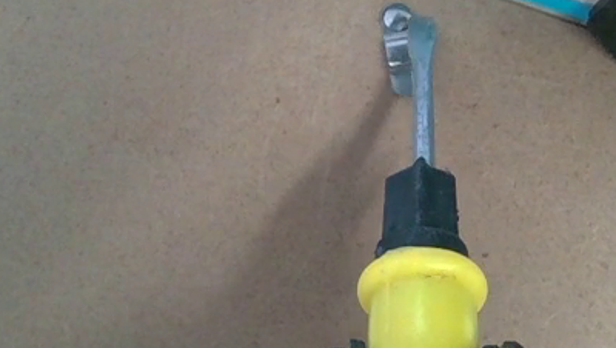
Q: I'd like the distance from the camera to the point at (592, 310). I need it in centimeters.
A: 13.1 centimeters
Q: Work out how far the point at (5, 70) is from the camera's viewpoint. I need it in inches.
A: 6.4 inches
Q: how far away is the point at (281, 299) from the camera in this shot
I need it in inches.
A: 5.5 inches
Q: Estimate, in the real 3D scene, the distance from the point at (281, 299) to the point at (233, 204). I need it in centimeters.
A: 2.3 centimeters
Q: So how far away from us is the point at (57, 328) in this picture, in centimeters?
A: 14.8 centimeters
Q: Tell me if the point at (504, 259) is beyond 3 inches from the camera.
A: yep
